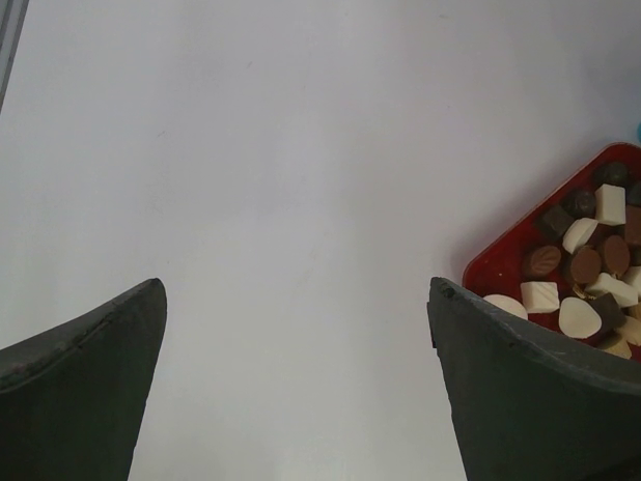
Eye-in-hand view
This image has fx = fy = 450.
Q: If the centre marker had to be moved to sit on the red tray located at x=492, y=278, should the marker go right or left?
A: right
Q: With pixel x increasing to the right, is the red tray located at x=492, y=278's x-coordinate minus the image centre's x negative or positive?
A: positive
